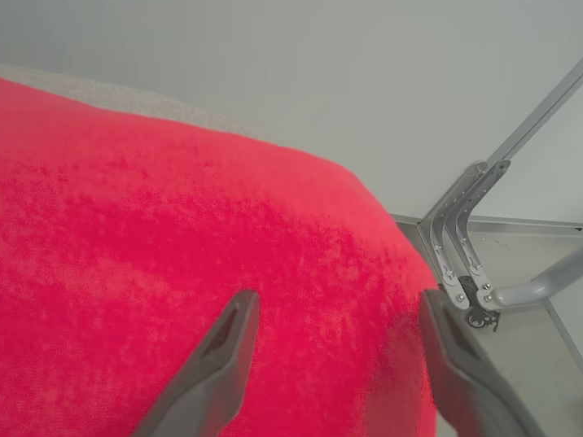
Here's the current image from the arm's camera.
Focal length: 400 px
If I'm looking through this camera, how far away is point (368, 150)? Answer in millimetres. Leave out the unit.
654
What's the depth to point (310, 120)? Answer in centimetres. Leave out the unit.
59.2
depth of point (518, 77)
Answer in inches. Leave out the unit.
23.1
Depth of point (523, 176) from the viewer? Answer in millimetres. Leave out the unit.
755
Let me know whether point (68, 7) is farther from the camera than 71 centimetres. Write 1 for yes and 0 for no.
0
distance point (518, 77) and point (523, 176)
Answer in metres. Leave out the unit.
0.240
